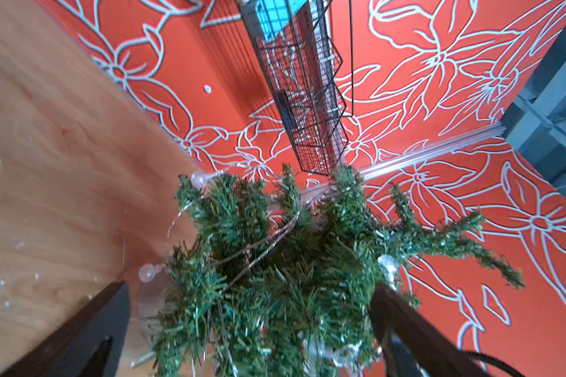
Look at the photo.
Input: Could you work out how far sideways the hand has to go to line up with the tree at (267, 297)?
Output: Right: 1.4 cm
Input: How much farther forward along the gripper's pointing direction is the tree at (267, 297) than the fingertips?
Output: About 7.5 cm
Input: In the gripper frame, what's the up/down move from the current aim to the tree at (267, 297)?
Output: Down: 11.0 cm
